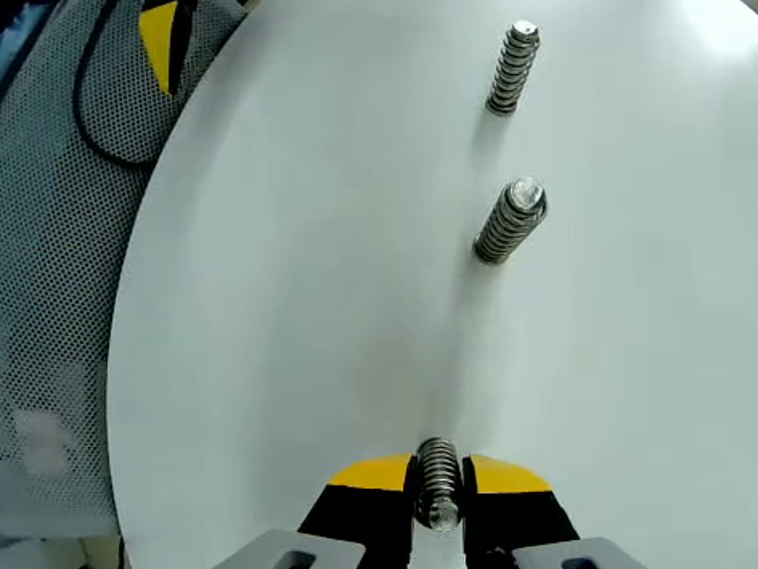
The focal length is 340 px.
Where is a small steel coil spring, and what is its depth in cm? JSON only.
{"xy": [521, 206], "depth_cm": 9.6}
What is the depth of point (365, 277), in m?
0.150
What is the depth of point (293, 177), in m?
0.156
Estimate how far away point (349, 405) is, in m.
0.141
